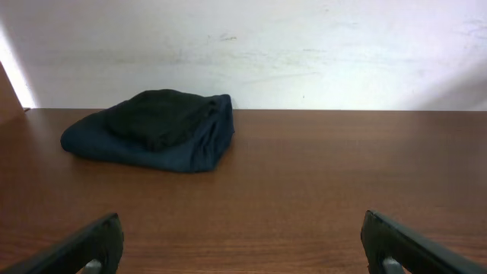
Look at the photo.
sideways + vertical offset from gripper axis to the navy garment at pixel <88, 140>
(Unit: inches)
10.2 in to the left / 4.4 in down.
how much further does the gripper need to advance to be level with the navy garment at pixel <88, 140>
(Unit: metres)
Approximately 0.294 m.
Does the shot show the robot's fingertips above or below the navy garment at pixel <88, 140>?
Below.
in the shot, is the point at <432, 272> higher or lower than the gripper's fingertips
Lower.
